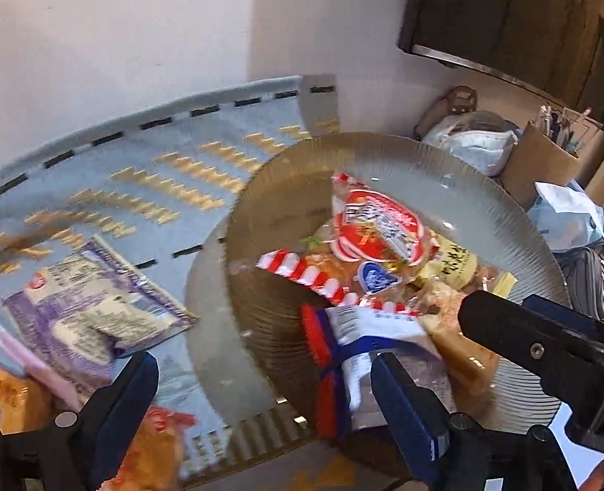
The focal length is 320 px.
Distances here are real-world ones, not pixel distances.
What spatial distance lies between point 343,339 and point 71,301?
0.162 meters

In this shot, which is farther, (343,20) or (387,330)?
(343,20)

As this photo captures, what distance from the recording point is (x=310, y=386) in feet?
0.511

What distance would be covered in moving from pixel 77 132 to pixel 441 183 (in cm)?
32.1

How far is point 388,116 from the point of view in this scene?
1.292 feet

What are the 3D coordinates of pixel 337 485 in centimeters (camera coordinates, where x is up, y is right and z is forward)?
(-15.3, 2.9, 16.0)

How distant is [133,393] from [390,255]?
0.182 m

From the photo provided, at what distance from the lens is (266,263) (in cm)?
19.7

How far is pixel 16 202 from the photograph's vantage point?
0.155m

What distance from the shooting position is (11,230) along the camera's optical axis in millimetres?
162

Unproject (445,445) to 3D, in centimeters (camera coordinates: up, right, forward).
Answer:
(-4.8, 3.8, 6.1)

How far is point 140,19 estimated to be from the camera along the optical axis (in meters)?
0.183

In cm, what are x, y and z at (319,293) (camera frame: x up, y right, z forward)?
(-3.1, 1.2, 19.9)

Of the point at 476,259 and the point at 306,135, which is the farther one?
the point at 306,135

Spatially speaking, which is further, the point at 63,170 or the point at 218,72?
the point at 218,72

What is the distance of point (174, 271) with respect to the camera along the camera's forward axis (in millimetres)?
239

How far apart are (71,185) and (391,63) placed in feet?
1.190

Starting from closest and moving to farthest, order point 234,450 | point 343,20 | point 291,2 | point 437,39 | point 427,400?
point 427,400 < point 234,450 < point 437,39 < point 291,2 < point 343,20

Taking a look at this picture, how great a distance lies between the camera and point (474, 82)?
0.399m

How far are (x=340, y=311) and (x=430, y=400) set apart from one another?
10.2cm

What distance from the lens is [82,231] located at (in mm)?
219

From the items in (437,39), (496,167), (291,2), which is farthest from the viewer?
(496,167)

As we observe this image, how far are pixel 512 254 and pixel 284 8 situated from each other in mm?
309
